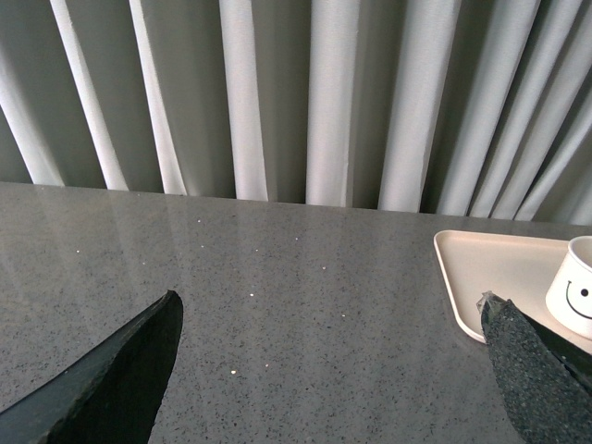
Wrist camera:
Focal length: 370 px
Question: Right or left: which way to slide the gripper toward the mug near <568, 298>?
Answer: Relative to the end effector, the mug near <568, 298> falls on the right.

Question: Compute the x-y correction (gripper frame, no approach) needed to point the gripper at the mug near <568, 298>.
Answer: The in-plane displacement from the gripper axis to the mug near <568, 298> amounts to 0.298 metres to the right and 0.204 metres down.

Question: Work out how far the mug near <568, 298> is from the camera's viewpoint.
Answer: The distance between the lens and the mug near <568, 298> is 0.410 metres.

